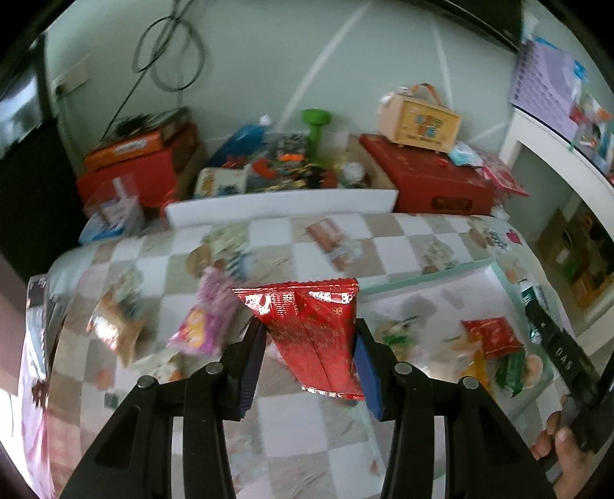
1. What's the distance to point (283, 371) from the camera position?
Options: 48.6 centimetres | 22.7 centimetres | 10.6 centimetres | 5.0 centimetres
22.7 centimetres
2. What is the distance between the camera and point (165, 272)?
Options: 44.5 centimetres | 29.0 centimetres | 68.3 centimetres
29.0 centimetres
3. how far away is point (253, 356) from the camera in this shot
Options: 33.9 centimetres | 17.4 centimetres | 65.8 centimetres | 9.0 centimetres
9.0 centimetres
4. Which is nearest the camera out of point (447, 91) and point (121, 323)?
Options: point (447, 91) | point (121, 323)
point (121, 323)
